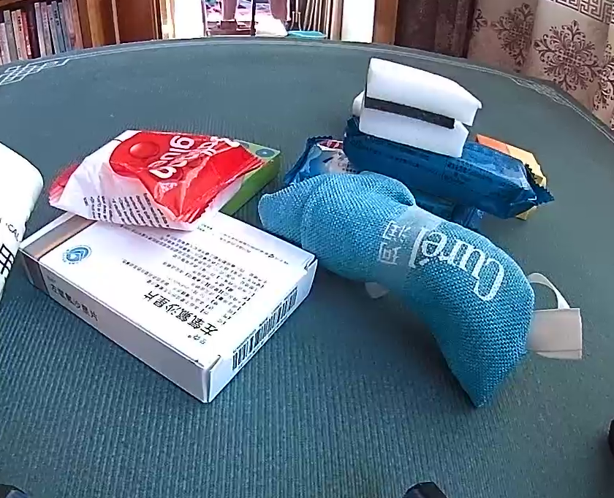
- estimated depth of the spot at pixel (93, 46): 112.3 centimetres
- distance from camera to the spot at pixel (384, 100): 17.5 centimetres
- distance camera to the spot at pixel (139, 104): 32.2 centimetres
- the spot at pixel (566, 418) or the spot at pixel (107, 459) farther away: The spot at pixel (566, 418)
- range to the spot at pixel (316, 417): 13.3 centimetres
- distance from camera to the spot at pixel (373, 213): 15.2 centimetres
